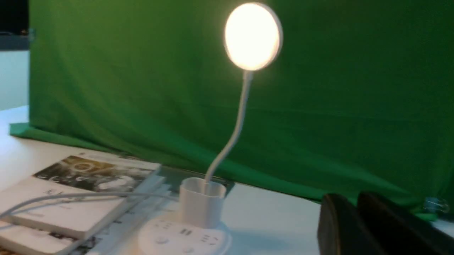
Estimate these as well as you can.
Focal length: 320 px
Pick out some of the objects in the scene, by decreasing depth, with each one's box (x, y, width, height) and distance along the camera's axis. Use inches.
1. green cloth: [11, 0, 443, 212], 23.2 in
2. white book: [0, 153, 161, 87], 23.1 in
3. white book: [0, 185, 169, 70], 16.7 in
4. white desk lamp: [138, 2, 145, 253], 16.5 in

